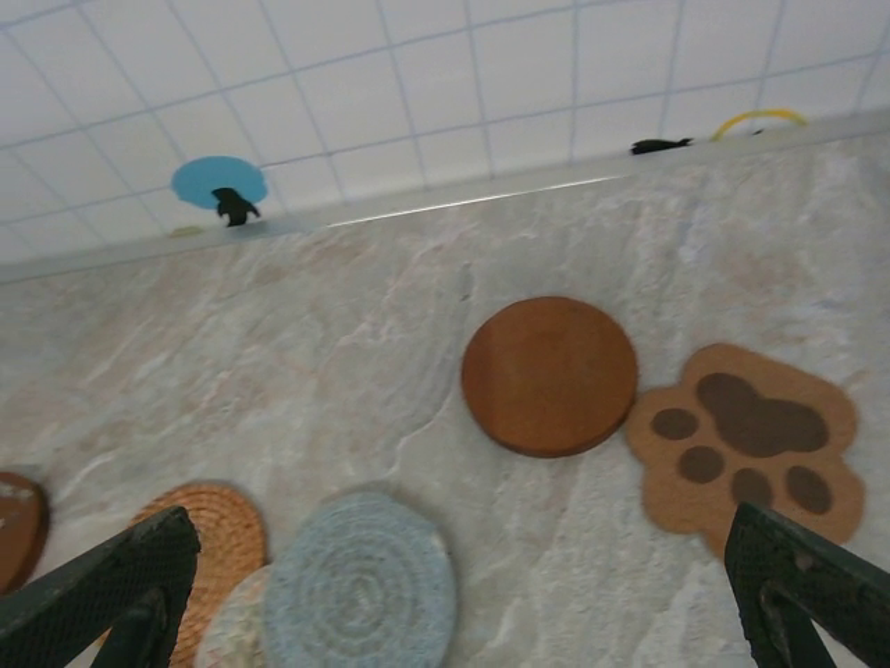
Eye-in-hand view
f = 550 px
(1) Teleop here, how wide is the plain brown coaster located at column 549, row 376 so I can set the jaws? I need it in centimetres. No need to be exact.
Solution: 11
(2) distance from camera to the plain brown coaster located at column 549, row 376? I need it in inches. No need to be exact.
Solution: 13
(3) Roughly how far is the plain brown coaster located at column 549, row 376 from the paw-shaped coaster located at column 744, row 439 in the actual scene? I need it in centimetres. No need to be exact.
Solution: 11
